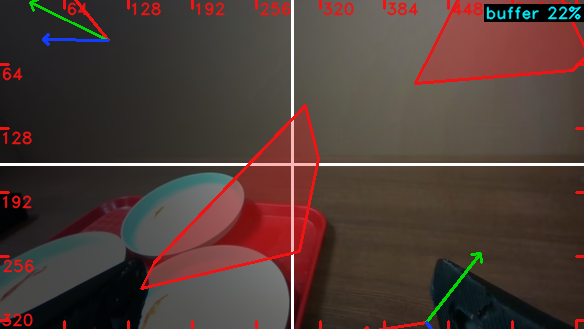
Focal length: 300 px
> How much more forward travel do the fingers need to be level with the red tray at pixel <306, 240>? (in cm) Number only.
23.6
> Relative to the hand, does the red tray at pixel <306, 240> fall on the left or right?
right
